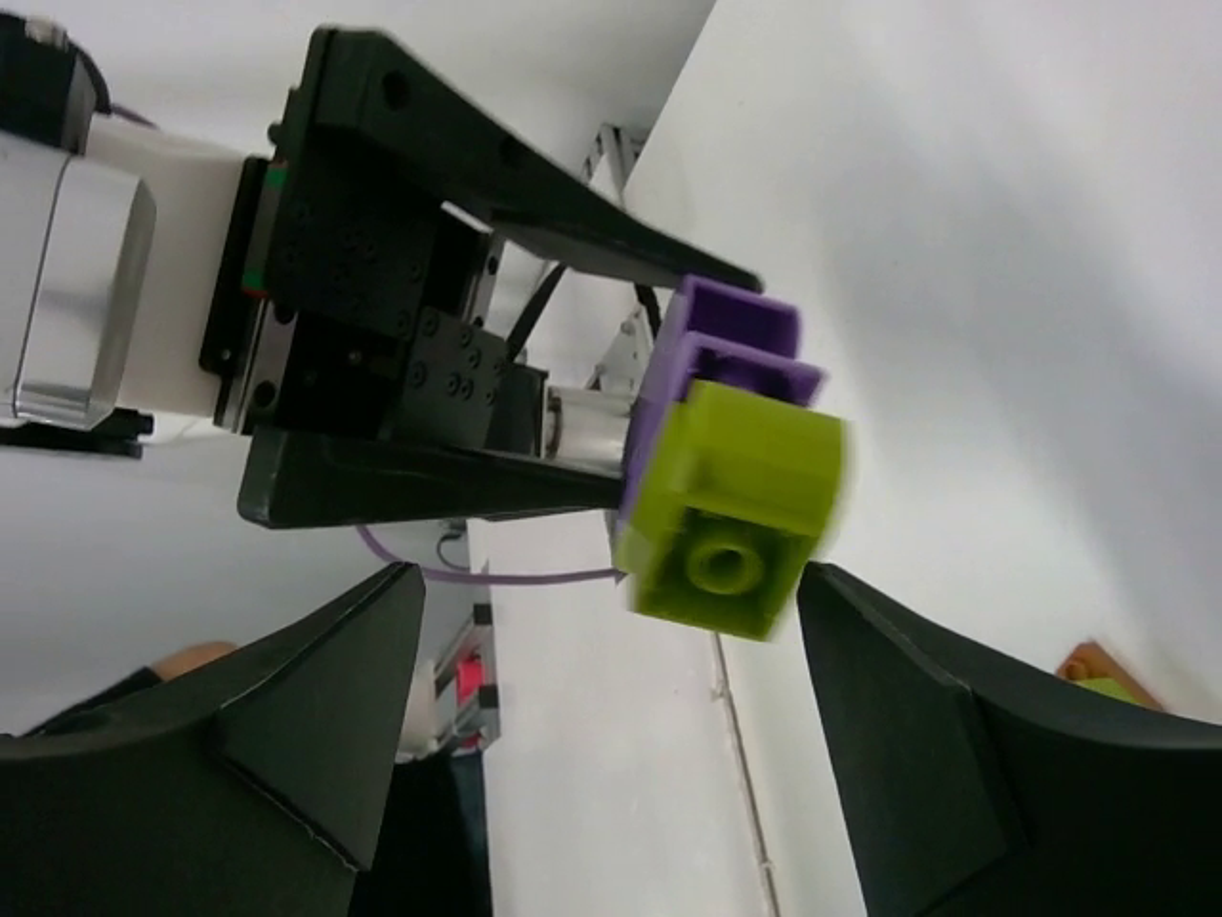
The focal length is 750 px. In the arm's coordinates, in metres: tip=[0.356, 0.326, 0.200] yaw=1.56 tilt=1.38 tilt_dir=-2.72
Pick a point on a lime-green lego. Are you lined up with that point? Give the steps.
Lime-green lego: at (739, 486)
Spot straight below the gripper: (693, 580)
Gap right in the image ≈ 0.022 m
Gap up in the image ≈ 0.015 m
Image right, in the arm's axes = (cos(yaw), sin(yaw)) = (cos(1.56), sin(1.56)) = (0.011, 1.000)
Image up, in the arm's axes = (-sin(yaw), cos(yaw)) = (-1.000, 0.011)
Move = gap right · image right + gap up · image up = 0.022 · (0.011, 1.000) + 0.015 · (-1.000, 0.011) = (-0.015, 0.022) m
Goal = tip + move = (0.356, 0.326) + (-0.015, 0.022) = (0.341, 0.348) m
Length of the move = √((-0.015)² + 0.022²) = 0.027 m
Lined up (within 0.02 m)? 0.027 ≥ 0.02, so no
